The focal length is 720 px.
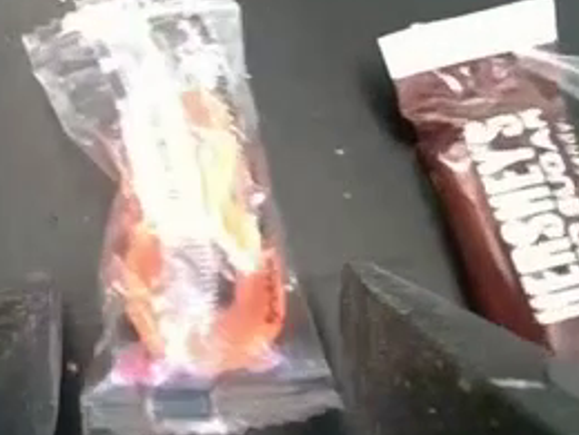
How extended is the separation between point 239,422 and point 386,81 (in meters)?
0.068

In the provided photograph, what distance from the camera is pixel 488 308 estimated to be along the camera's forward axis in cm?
12.9

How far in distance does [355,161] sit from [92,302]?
2.07 inches

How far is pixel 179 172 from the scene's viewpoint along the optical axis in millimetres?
114

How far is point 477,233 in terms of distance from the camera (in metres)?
0.129

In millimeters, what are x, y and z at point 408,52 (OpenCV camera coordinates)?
(20, -29, 135)

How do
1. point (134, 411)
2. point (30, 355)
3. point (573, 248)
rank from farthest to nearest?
point (573, 248) > point (134, 411) > point (30, 355)

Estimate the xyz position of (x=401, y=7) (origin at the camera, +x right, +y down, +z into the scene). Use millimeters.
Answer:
(21, -40, 144)

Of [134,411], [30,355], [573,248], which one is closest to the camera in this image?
[30,355]

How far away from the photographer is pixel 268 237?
0.385ft

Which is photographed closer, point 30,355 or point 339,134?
point 30,355

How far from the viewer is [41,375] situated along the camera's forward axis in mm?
87

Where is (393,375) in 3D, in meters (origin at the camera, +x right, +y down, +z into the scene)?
(0.012, 0.019, 0.095)

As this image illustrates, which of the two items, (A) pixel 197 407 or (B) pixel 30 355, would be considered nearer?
(B) pixel 30 355

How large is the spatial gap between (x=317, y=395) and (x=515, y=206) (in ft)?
0.149

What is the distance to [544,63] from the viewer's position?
0.137m

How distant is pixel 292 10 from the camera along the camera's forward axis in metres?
0.139

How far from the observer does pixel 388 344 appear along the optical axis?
3.74 inches

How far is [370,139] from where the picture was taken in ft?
0.446

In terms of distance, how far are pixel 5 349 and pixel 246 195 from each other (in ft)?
0.175

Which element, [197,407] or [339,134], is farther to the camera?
[339,134]

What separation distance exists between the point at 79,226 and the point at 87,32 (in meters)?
0.034

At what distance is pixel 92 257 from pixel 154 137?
2.3cm
